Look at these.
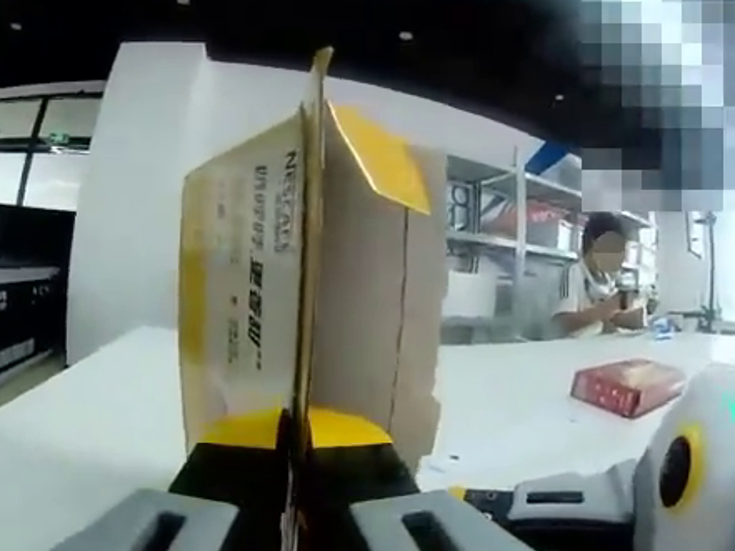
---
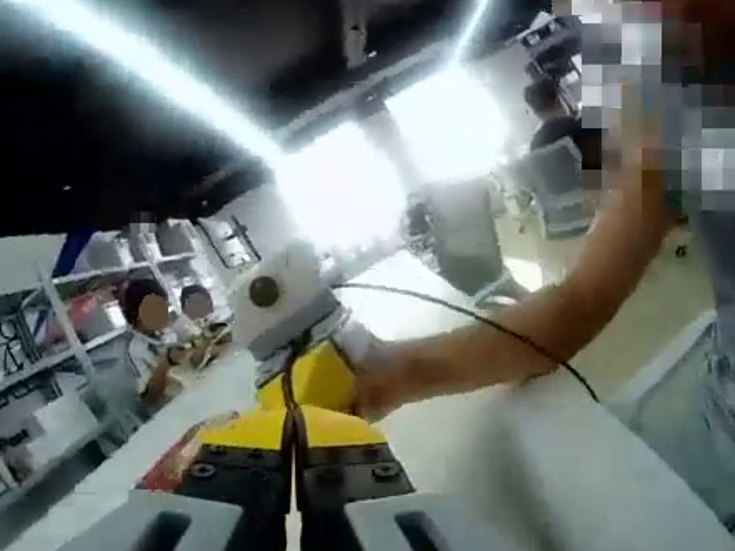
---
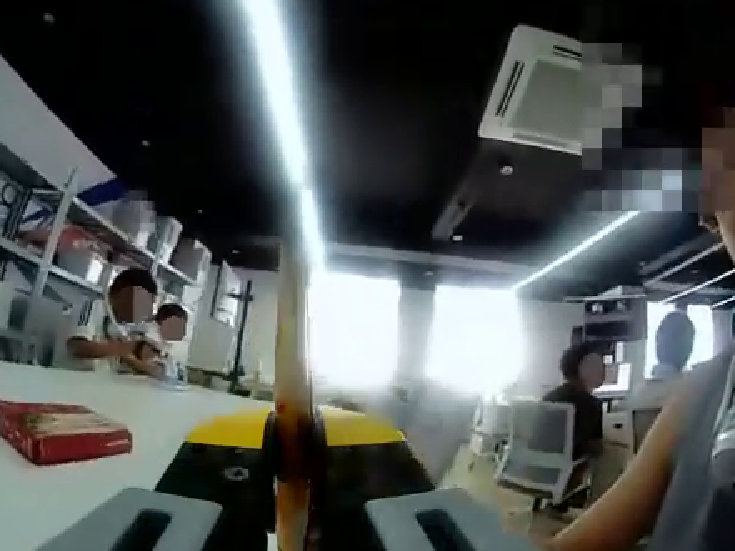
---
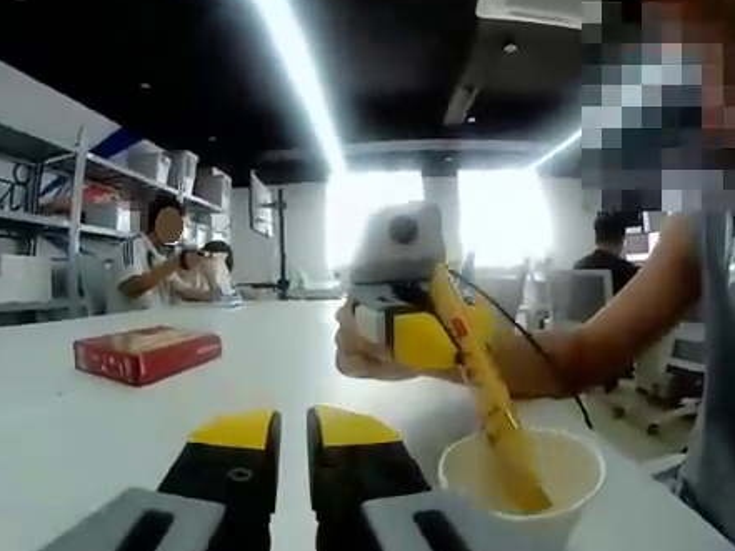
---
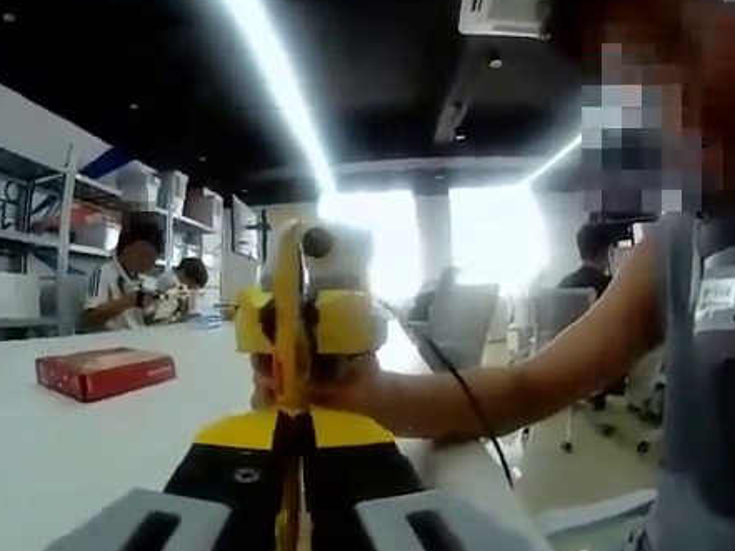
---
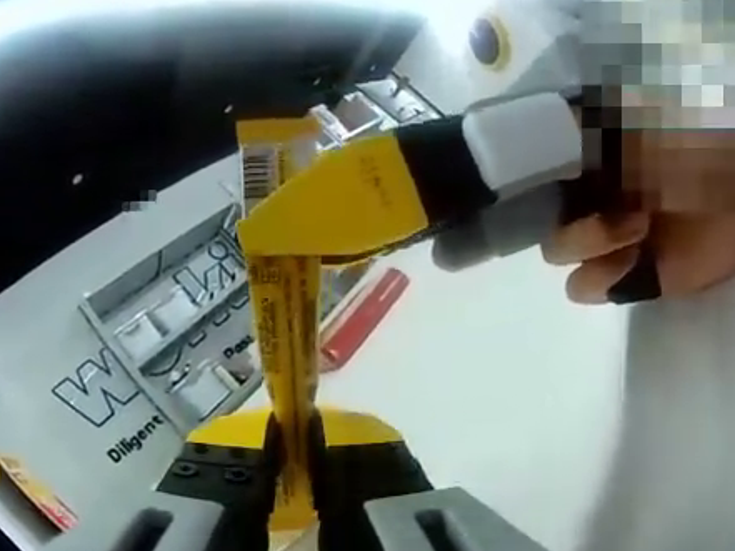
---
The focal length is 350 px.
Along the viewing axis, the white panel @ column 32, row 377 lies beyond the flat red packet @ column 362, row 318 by 90 centimeters.
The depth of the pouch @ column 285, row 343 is 9 centimeters.
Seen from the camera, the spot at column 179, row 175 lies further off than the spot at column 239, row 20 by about 98 centimeters.
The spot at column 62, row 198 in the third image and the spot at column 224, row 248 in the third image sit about 306 centimeters from each other.
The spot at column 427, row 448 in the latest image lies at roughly 23 centimeters from the camera.
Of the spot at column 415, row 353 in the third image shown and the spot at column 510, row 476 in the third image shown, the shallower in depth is the spot at column 510, row 476 in the third image shown.
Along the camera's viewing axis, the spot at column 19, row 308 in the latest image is 167 centimeters out.
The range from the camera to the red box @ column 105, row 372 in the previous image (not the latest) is 44 centimeters.
